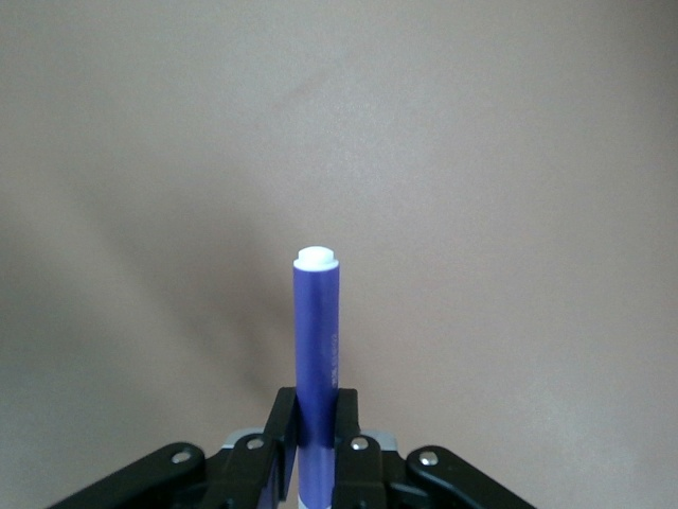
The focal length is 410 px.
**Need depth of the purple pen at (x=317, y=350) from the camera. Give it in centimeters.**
Its depth is about 14.1cm.

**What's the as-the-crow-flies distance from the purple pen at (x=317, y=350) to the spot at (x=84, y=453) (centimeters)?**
approx 30.4cm

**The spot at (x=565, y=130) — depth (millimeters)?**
Roughly 320mm.

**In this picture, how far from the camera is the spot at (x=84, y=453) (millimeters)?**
The depth is 331mm.

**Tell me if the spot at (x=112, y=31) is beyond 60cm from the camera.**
No.

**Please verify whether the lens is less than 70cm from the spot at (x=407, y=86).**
Yes.

